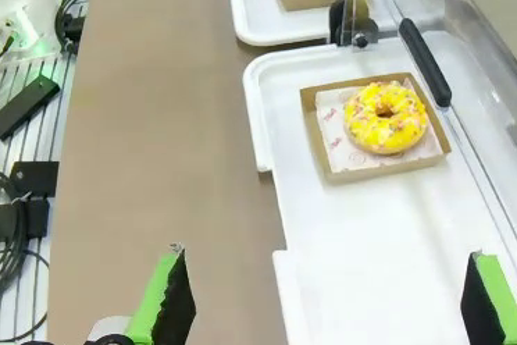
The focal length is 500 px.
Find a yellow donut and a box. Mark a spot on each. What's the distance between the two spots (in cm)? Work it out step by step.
Yellow donut: pixel (385, 116), depth ≈ 57.0 cm
Box: pixel (398, 164), depth ≈ 52.8 cm
Difference across the image ≈ 5.2 cm
Depth difference = 57.0 - 52.8 = 4.2 cm
Total distance = √(difference across the image² + depth difference²) = √(5.2² + 4.2²) = 6.7 cm
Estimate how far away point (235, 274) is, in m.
0.48
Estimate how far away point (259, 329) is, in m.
0.44
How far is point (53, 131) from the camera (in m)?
0.80
